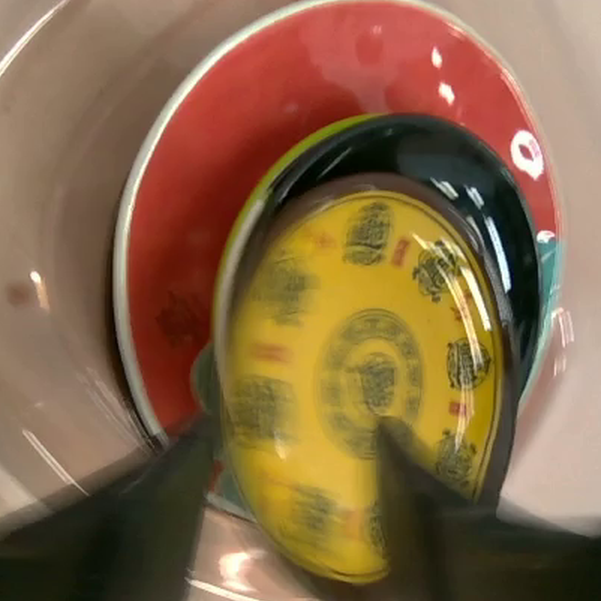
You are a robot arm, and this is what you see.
Estimate the distance from the fingertips to the black plate @ (502, 221). -> 5.3 in
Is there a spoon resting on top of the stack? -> No, there isn't.
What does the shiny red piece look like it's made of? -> It looks like glazed ceramic.
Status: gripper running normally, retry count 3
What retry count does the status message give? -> 3 retries
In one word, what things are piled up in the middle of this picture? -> Plates
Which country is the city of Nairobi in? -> Kenya
